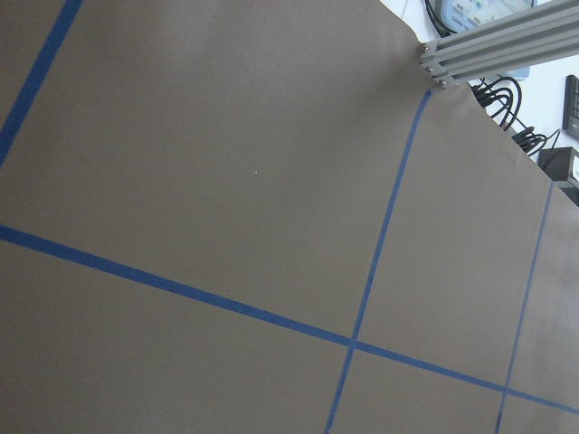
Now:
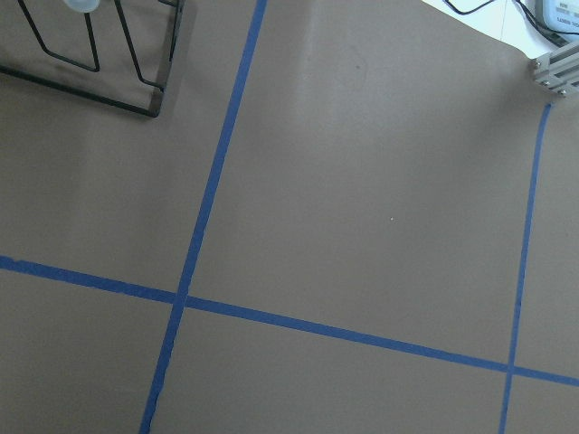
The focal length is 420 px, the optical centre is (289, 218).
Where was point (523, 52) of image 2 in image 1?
[415, 34]
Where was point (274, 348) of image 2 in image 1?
[90, 295]
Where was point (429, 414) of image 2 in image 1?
[263, 382]
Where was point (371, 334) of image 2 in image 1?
[213, 292]
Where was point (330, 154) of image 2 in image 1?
[196, 83]
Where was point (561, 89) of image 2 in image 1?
[442, 80]
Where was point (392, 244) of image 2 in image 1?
[251, 199]
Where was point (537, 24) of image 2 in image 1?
[434, 19]
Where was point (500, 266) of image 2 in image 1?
[359, 240]
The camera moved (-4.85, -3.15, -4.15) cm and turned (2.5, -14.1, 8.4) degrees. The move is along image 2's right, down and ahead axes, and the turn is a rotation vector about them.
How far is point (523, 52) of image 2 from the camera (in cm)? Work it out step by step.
In image 1: (415, 34)
Lens distortion: small
Corrected for the turn = (415, 34) rotated by (-2.5, 14.1, -8.4) degrees = (504, 12)
Parallax in y = 12 - 52 = -40 px
Pixels from centre = 12 - 218 = -206 px
Depth = (focal length · move down - pixels from centre · move ahead) / parallax = (420 · (-3.15) - (-206) · (-4.15)) / (-40) = (-1323 - 854.9) / (-40) = -2177.9 / (-40) = 54.4 cm
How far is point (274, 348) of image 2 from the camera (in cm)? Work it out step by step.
In image 1: (90, 295)
Lens distortion: small
Corrected for the turn = (90, 295) rotated by (-2.5, 14.1, -8.4) degrees = (217, 327)
Parallax in x = 217 - 274 = -57 px
Pixels from centre = 217 - 289 = -72 px
Depth = (focal length · move right - pixels from centre · move ahead) / parallax = (420 · (-4.85) - (-72) · (-4.15)) / (-57) = (-2037 - 298.8) / (-57) = -2335.8 / (-57) = 41.0 cm
